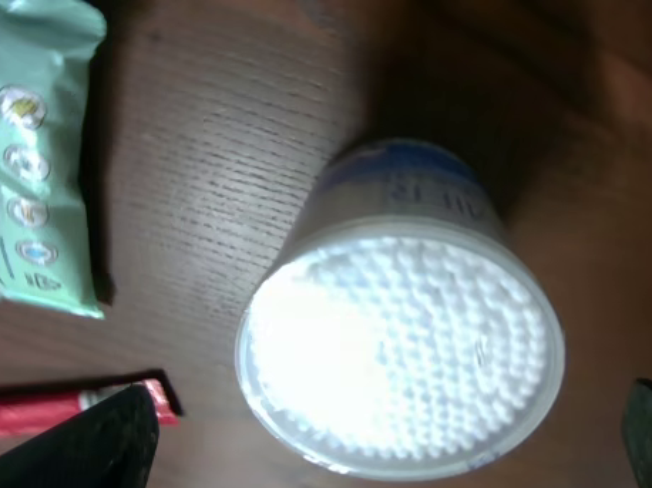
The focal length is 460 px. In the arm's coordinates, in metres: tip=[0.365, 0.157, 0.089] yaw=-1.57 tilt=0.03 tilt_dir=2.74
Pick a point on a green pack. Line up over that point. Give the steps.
Green pack: pixel (13, 47)
Spot straight below the gripper: (382, 362)
Offset right in the picture ~ -0.104 m
Offset up in the picture ~ 0.069 m
Picture right, in the arm's axes = (cos(yaw), sin(yaw)) = (cos(-1.57), sin(-1.57)) = (0.001, -1.000)
Picture up, in the arm's axes = (-sin(yaw), cos(yaw)) = (1.000, 0.001)
Move = offset right * picture right + offset up * picture up = -0.104 * (0.001, -1.000) + 0.069 * (1.000, 0.001) = (0.069, 0.104) m
New position = tip + move = (0.365, 0.157) + (0.069, 0.104) = (0.434, 0.261) m
Distance to move = sqrt(0.069**2 + 0.104**2) = 0.125 m
Lined up already (within 0.02 m)? 0.125 >= 0.02, so no
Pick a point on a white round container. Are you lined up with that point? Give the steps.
White round container: pixel (400, 389)
Spot straight below the gripper: (382, 362)
Offset right in the picture ~ 0.005 m
Offset up in the picture ~ -0.008 m
Picture right, in the arm's axes = (cos(yaw), sin(yaw)) = (cos(-1.57), sin(-1.57)) = (0.001, -1.000)
Picture up, in the arm's axes = (-sin(yaw), cos(yaw)) = (1.000, 0.001)
Move = offset right * picture right + offset up * picture up = 0.005 * (0.001, -1.000) + (-0.008) * (1.000, 0.001) = (-0.008, -0.005) m
New position = tip + move = (0.365, 0.157) + (-0.008, -0.005) = (0.357, 0.152) m
Distance to move = sqrt((-0.008)**2 + (-0.005)**2) = 0.009 m
Lined up (within 0.02 m)? 0.009 < 0.02, so yes
